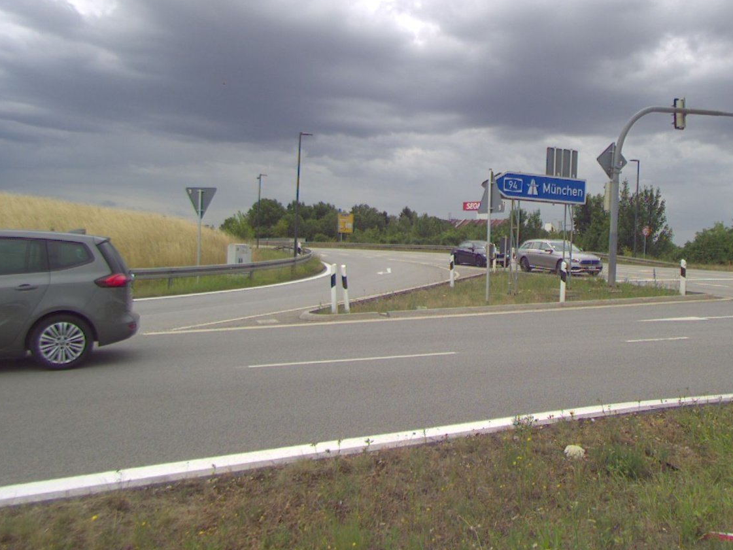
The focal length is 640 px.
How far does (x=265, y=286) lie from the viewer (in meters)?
20.4

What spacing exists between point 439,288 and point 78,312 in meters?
12.5

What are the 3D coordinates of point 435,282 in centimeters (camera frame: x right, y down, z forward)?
(225, 22, 2040)

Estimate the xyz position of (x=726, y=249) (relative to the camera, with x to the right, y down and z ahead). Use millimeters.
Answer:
(24747, -1656, 41772)

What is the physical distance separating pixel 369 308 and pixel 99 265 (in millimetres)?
6099

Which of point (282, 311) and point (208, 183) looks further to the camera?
point (208, 183)

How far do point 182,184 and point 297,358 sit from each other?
1555 centimetres

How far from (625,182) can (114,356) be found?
158 feet

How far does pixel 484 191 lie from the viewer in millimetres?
16053

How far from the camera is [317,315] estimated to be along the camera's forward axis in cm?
1294

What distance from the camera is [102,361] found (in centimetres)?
842

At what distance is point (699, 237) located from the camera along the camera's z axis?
42874mm

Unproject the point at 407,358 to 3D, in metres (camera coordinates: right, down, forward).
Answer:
(0.54, 1.03, 8.34)

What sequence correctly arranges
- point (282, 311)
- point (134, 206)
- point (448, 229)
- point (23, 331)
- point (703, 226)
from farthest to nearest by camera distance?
point (448, 229) → point (703, 226) → point (134, 206) → point (282, 311) → point (23, 331)

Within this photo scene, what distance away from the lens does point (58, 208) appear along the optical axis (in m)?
31.3

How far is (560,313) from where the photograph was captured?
1310 cm

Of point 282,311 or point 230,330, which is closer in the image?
point 230,330

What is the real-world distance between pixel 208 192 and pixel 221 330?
484 inches

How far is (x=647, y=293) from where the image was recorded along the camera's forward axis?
1645 cm

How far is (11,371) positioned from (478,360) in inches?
213

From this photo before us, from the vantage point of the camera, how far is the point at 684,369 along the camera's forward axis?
7.38 meters

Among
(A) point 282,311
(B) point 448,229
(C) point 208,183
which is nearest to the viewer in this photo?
(A) point 282,311
